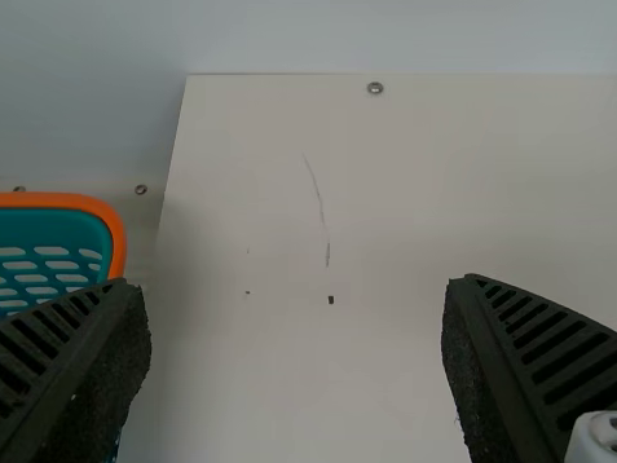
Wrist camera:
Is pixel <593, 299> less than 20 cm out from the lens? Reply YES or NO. NO
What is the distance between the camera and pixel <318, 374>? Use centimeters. Relative to the camera, pixel <318, 374> sits at a depth of 32.0 cm.
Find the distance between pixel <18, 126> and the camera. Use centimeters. The camera sees pixel <18, 126> at a depth of 52.2 cm.
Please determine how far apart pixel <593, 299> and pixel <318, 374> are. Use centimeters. Going straight from pixel <593, 299> to pixel <318, 374> covers 19.8 cm.
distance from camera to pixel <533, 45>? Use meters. The camera is separated from pixel <533, 45> by 0.431 m.
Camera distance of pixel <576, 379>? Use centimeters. The camera sees pixel <576, 379> at a depth of 8.0 cm.
